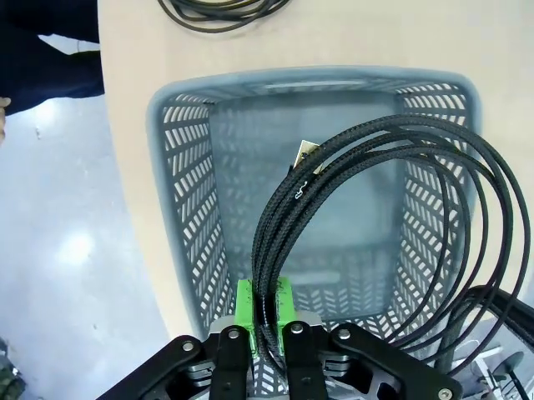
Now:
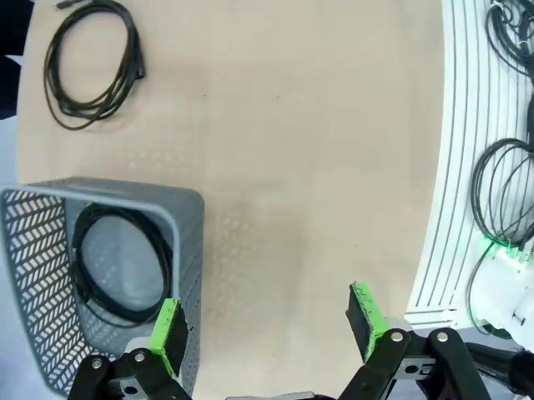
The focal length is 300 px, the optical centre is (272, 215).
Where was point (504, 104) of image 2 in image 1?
out of view
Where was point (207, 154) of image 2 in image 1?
[399, 51]
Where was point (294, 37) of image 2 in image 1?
out of view
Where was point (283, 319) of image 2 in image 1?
[473, 225]
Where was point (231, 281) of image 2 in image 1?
hidden
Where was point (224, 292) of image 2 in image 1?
hidden
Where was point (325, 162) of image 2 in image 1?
[496, 60]
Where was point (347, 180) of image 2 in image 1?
[512, 77]
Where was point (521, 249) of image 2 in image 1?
out of view
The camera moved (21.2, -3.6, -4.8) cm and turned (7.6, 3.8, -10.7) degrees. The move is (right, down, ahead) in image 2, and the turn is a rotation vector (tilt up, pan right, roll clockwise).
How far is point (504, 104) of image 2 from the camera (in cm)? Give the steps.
Match in image 1: out of view, so can't triangulate
Depth by eye ≈ 45.5 cm
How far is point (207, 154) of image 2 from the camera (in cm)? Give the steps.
Match in image 1: (399, 51)
Lens distortion: too large to triangulate
Depth by eye ≈ 33.4 cm
